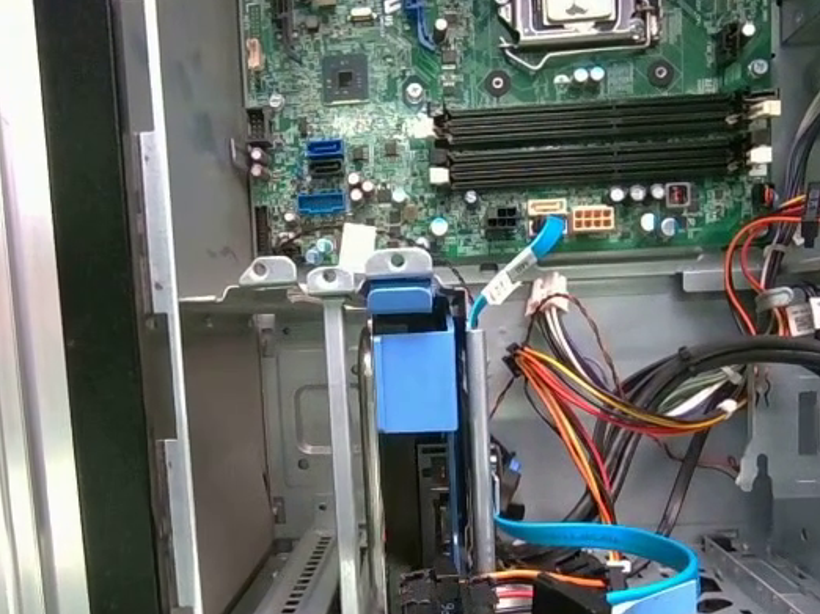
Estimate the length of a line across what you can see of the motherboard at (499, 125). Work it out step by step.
Physical span ≈ 24.2 cm
Edge pixels: (248, 125), (768, 125)
Span in the image = 768 - 248 = 520 px
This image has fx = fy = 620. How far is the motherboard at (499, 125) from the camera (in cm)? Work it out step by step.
Distance = focal length * physical span / span in the image = 620 * 24.2 / 520 = 28.9 cm
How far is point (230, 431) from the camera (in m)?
0.269
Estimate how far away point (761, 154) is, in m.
0.272
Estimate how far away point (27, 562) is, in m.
0.348
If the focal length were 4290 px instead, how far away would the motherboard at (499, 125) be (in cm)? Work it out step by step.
Distance = focal length * physical span / span in the image = 4290 * 24.2 / 520 = 199.7 cm
